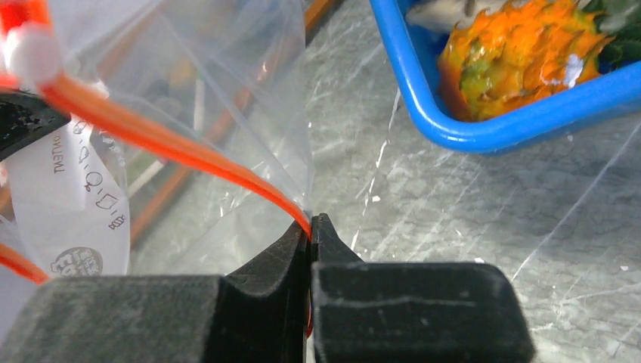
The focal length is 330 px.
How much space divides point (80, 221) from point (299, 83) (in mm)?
306

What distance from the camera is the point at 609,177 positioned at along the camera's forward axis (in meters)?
0.258

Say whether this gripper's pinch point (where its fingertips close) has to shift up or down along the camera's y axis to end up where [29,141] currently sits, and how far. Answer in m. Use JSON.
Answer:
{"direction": "up", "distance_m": 0.037}

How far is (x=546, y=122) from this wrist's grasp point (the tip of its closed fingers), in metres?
0.139

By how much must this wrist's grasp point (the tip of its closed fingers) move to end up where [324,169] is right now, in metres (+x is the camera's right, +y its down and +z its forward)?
(0.004, -0.030, 0.228)

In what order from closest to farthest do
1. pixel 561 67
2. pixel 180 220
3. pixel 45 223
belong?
pixel 45 223 → pixel 561 67 → pixel 180 220

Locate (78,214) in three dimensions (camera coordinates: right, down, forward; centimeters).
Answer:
(-13.8, 1.9, 18.0)

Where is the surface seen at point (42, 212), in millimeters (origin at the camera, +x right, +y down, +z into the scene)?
(-149, 17, 171)

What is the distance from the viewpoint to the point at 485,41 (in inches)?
8.69

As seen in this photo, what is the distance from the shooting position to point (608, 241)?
248mm

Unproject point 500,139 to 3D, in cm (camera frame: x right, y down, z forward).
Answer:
(9.9, -2.3, 18.6)

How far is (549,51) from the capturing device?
213 mm

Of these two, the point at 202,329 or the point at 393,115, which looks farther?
the point at 393,115

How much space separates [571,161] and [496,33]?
134mm

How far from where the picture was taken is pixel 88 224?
0.185m

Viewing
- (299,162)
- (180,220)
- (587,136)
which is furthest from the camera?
(180,220)

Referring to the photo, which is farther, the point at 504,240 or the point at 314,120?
the point at 314,120

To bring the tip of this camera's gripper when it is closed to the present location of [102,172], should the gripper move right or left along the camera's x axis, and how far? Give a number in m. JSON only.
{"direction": "left", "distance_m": 0.119}

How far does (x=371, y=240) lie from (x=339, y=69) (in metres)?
0.213

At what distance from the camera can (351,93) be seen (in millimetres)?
389

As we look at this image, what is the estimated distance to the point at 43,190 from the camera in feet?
0.551

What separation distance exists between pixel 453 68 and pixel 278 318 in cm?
23.6

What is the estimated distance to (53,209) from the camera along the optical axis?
6.82 inches

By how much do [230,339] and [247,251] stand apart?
14.69 inches

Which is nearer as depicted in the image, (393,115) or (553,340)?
(553,340)

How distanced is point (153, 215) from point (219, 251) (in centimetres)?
14.8

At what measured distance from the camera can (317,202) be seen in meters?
0.370
